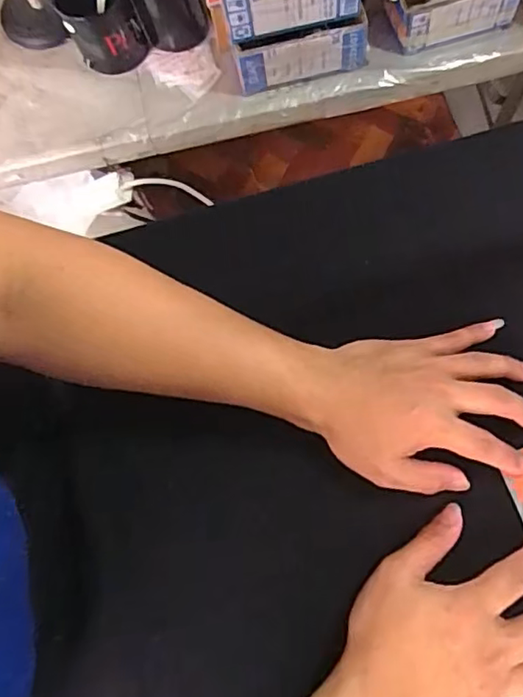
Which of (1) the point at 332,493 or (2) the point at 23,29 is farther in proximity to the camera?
(2) the point at 23,29

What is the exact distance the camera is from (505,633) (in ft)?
1.26

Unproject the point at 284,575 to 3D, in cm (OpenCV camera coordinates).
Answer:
(2.0, 15.4, 45.5)

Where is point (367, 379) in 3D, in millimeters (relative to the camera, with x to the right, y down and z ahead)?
(76, 20, 418)

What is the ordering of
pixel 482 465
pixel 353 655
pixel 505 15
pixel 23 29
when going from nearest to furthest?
pixel 353 655 → pixel 482 465 → pixel 505 15 → pixel 23 29

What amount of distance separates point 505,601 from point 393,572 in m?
0.07

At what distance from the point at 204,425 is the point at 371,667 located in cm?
18.5

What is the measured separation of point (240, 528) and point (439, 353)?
19.3 centimetres

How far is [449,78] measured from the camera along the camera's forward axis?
26.66 inches

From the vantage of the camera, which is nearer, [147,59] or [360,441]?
[360,441]

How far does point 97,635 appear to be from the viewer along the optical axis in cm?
46.2

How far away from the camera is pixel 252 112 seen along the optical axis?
0.69 meters

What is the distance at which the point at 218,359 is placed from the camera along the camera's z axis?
39.6 cm

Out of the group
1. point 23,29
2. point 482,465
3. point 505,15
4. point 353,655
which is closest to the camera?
point 353,655

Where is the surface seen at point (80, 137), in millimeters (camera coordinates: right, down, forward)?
(-211, -250, 686)

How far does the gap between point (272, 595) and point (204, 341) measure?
190mm

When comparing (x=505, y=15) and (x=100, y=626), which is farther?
(x=505, y=15)

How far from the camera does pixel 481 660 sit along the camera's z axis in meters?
0.38

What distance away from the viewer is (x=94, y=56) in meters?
0.70

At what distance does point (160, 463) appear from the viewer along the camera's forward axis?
1.541 ft

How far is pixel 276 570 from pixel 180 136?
49.5 centimetres

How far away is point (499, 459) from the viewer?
424mm

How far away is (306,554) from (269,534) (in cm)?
3.0
